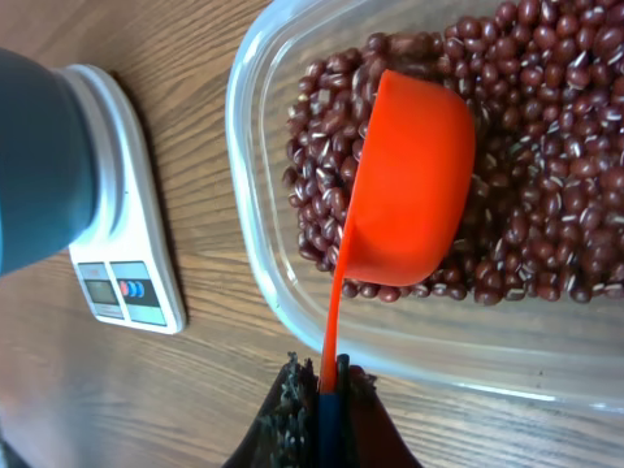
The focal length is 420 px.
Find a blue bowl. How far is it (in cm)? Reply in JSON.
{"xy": [5, 130], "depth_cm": 23.9}
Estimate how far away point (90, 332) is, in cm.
47.3
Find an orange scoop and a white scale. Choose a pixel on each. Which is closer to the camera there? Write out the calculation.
Orange scoop: pixel (419, 150), depth ≈ 10.3 cm
White scale: pixel (121, 260), depth ≈ 34.0 cm
Compare the depths: 10.3 < 34.0
Answer: orange scoop
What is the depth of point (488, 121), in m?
0.136
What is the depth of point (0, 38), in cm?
48.8
